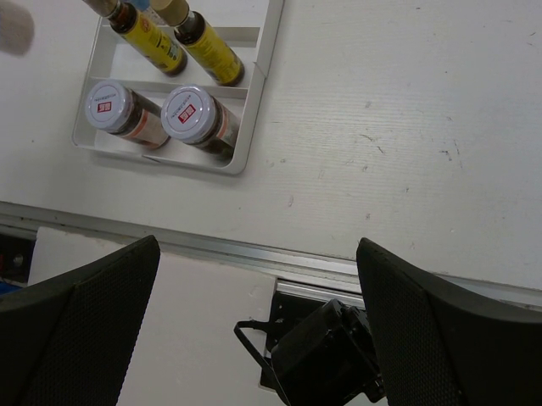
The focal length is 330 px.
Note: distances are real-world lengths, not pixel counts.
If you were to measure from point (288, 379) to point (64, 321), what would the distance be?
199mm

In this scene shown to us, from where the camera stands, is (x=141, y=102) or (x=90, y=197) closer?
(x=141, y=102)

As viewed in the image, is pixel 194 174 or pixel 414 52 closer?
pixel 414 52

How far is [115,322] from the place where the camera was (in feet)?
0.35

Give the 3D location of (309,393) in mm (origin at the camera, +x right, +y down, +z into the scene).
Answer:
(27, 134, 229)

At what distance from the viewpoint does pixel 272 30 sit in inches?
16.60

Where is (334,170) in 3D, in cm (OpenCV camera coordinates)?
(7.5, -3.8, 39.1)

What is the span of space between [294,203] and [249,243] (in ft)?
0.25

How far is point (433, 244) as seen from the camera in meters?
0.35

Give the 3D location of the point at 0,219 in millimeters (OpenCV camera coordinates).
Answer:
(-477, 30, 578)

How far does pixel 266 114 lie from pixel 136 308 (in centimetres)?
34.4

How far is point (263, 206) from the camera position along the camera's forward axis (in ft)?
1.36

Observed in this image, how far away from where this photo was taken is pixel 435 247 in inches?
13.60

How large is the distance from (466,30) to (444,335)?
0.40m

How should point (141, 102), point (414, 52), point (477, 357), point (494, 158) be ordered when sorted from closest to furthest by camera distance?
point (477, 357), point (494, 158), point (414, 52), point (141, 102)

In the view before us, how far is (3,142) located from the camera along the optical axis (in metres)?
0.59

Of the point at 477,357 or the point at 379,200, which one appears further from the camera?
the point at 379,200

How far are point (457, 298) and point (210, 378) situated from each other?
398 mm

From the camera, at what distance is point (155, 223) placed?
46.5 cm

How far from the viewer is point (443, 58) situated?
1.203 feet

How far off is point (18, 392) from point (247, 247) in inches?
13.71

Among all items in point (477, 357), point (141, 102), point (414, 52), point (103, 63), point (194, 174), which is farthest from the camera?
point (103, 63)

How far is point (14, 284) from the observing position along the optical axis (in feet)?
1.75
